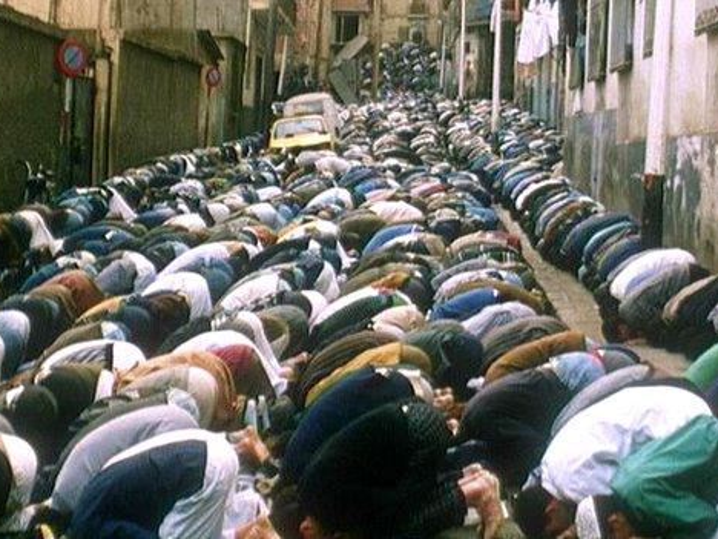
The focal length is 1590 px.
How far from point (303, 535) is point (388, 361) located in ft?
7.36

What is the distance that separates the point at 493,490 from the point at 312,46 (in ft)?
202

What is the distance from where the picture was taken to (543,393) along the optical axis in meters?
9.25

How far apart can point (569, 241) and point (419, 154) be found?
1712 cm

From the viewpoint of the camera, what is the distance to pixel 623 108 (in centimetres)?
2257

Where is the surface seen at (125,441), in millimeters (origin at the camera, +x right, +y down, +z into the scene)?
(-1209, 888, 8223)

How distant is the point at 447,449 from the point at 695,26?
9716 millimetres

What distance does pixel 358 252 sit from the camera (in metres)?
18.4

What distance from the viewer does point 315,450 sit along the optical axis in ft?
27.5

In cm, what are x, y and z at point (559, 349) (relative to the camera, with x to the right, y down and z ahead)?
(128, 51, 1012)

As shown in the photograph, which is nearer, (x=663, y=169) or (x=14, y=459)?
(x=14, y=459)

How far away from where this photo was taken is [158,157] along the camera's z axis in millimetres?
30203

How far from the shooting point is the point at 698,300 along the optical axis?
42.6 ft

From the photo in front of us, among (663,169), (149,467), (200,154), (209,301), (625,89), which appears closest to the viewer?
(149,467)

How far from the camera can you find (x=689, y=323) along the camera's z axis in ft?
42.7

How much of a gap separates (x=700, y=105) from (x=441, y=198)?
560cm

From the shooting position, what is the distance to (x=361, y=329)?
38.2 feet

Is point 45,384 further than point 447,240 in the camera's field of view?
No

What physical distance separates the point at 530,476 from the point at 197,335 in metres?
3.55

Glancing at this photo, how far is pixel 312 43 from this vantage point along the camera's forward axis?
68915 mm

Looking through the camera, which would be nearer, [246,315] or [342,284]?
[246,315]

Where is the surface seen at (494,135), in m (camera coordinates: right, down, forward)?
(3.13, -3.08, 36.58)

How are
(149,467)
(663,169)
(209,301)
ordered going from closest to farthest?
(149,467), (209,301), (663,169)
